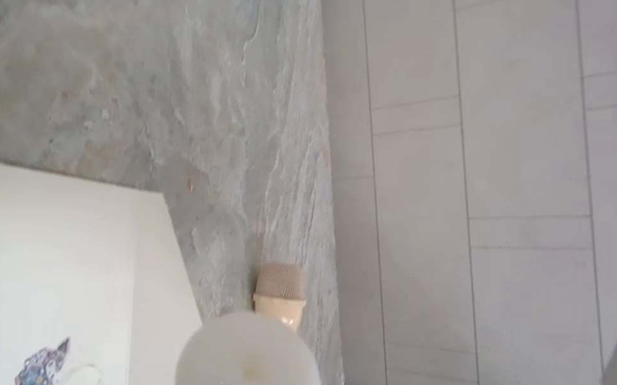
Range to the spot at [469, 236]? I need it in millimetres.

648 millimetres

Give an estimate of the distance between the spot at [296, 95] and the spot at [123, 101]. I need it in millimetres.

295 millimetres

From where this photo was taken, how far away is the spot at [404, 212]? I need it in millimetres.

677 millimetres

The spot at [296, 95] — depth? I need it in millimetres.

534 millimetres

